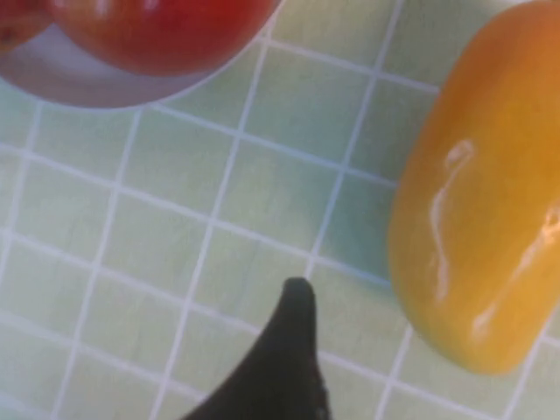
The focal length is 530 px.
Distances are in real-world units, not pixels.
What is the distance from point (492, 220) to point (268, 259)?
10.7 centimetres

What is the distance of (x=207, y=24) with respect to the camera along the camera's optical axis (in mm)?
175

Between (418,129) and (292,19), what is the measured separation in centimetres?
7.2

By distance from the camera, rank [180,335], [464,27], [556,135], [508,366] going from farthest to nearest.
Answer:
[180,335] → [464,27] → [508,366] → [556,135]

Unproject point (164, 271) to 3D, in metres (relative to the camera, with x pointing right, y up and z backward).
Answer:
(-0.055, -0.024, -0.257)

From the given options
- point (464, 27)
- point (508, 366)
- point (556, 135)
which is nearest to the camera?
point (556, 135)

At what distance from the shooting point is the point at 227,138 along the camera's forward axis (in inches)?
9.59

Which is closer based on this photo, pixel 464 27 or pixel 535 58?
pixel 535 58

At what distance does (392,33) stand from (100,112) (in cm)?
13.9

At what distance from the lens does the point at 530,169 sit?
0.165 m

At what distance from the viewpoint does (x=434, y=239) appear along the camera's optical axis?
6.86 inches

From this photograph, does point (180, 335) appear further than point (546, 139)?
Yes

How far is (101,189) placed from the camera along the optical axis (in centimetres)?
25.9

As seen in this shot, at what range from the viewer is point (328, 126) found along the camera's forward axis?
23.3 cm

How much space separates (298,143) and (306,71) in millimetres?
31

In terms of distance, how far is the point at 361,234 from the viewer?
0.235 meters

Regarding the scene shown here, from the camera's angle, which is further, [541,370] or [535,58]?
[541,370]

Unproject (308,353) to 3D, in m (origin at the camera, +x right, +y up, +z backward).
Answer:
(0.005, -0.021, -0.082)

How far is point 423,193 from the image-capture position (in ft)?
0.568

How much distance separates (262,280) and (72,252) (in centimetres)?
9.8

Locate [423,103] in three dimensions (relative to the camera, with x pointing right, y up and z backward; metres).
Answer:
(0.061, 0.050, -0.224)

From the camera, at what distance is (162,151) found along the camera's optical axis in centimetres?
25.1

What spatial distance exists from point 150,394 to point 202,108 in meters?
0.143
